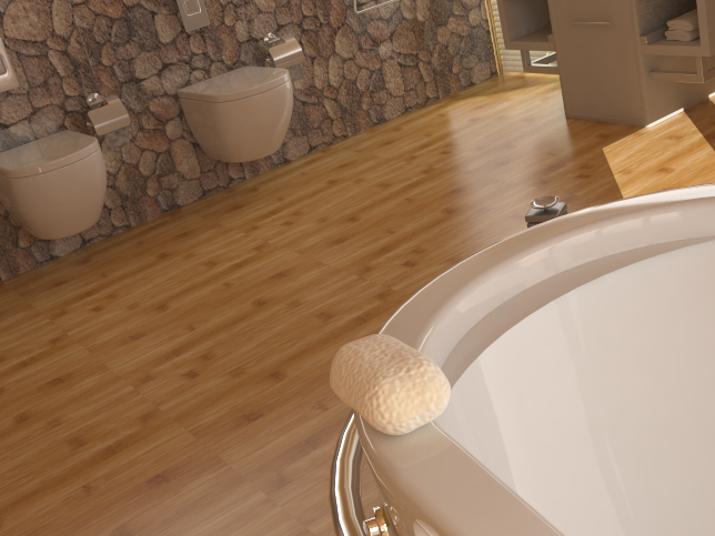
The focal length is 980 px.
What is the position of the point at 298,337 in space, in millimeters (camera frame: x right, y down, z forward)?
(-180, 213, 2991)

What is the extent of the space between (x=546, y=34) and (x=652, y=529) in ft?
10.7

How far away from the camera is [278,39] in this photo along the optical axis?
4.54 m

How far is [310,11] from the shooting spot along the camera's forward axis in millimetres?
4681

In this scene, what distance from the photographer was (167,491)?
7.82 ft

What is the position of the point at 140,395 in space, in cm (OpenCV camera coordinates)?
(-63, 37, 289)

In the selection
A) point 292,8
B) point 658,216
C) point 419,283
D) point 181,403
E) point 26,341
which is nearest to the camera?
point 658,216

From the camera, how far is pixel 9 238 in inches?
162

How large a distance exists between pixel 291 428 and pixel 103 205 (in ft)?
7.04

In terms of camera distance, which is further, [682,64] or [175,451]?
[682,64]

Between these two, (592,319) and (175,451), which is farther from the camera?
(175,451)

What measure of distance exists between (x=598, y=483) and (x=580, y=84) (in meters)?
2.99

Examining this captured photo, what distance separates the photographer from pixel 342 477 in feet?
4.07

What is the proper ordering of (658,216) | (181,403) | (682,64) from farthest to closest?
1. (682,64)
2. (181,403)
3. (658,216)

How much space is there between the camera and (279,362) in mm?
2873

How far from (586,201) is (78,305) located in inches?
74.8

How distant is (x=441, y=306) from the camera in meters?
1.35

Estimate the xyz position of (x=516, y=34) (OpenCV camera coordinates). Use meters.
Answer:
(0.73, -1.07, 4.52)

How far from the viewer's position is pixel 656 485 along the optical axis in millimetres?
1564

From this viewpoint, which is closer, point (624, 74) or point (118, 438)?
point (118, 438)

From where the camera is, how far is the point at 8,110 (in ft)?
13.2

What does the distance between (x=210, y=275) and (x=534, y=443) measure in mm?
2330

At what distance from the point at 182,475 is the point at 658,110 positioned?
101 inches
